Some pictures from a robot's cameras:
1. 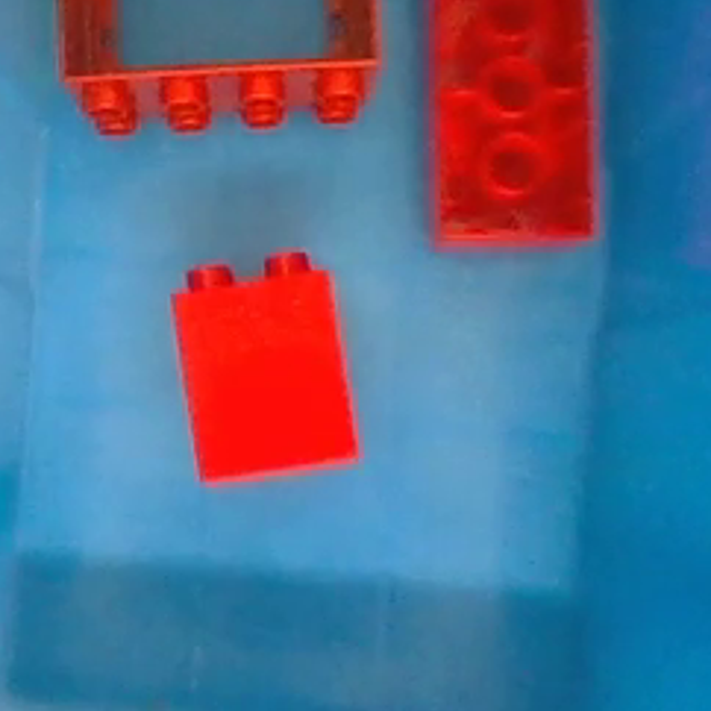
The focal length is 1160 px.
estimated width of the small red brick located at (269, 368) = 3.1 centimeters
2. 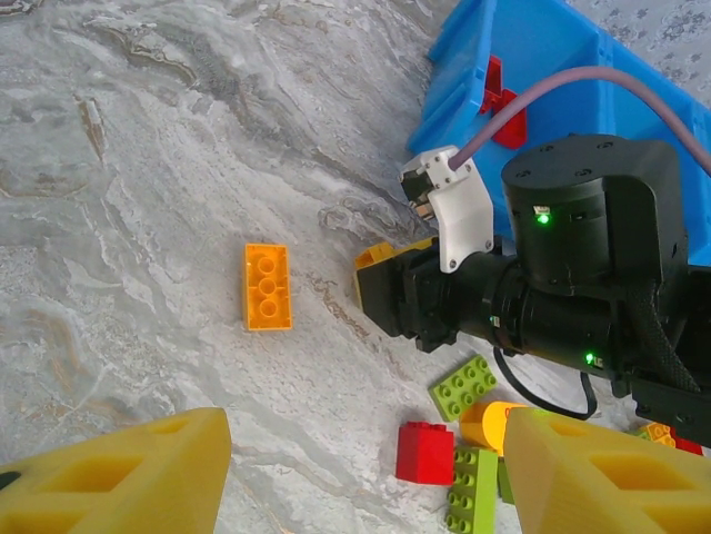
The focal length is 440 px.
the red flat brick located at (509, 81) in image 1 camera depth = 23.6 centimeters
